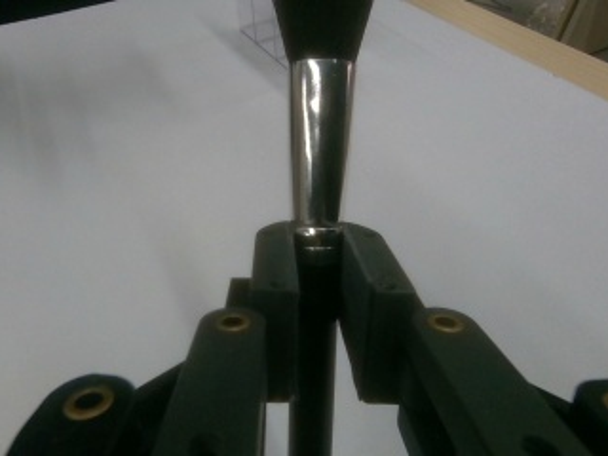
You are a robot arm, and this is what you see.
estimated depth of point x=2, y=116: 0.330 meters
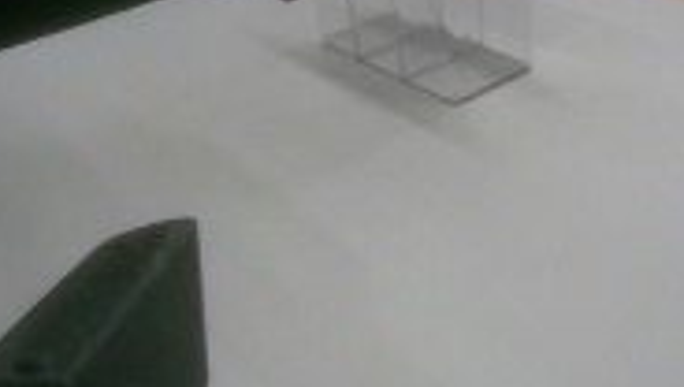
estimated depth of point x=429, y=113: 0.410 meters
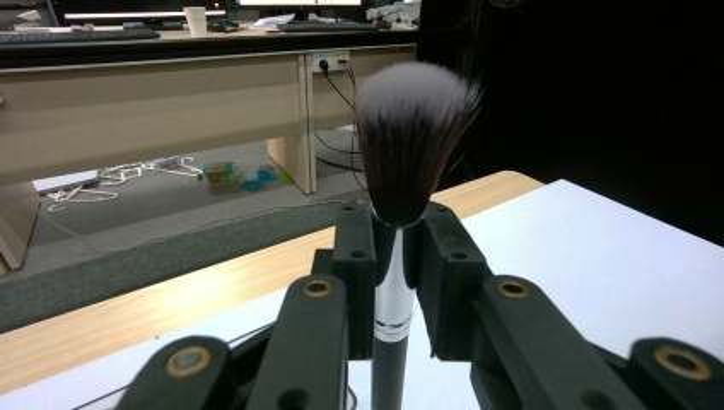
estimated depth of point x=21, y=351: 0.333 meters
